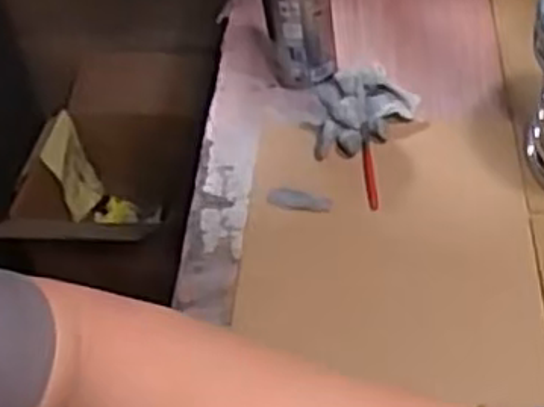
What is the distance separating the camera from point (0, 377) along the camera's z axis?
33.9cm

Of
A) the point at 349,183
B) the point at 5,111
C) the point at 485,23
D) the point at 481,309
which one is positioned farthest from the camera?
the point at 5,111

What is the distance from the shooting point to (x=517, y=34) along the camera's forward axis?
960 mm

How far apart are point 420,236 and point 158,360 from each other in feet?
1.323

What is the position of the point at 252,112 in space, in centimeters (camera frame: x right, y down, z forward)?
(-1.8, -8.7, 87.1)

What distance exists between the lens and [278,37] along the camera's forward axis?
33.14 inches

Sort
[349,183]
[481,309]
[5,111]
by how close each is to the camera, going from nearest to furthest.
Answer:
[481,309] < [349,183] < [5,111]

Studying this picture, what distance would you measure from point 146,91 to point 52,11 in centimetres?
17.8

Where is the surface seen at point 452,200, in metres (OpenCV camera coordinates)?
(0.151, -0.002, 0.751)

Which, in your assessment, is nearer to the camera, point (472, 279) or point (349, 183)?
point (472, 279)

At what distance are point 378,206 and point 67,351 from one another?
17.03 inches

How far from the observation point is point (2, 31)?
143.1 cm

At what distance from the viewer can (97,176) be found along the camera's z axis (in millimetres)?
1497

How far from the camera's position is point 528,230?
728mm

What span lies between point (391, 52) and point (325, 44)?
111mm

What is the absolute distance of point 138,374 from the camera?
1.213ft

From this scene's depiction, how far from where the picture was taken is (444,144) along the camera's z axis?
793 millimetres

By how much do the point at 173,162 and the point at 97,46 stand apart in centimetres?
21.0

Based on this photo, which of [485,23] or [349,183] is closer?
[349,183]

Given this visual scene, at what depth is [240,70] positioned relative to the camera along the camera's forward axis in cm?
90.7

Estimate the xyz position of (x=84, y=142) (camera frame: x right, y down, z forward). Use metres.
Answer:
(-0.288, -0.096, 1.479)

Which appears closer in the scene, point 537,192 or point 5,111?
point 537,192

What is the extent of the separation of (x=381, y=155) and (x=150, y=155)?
0.723 metres
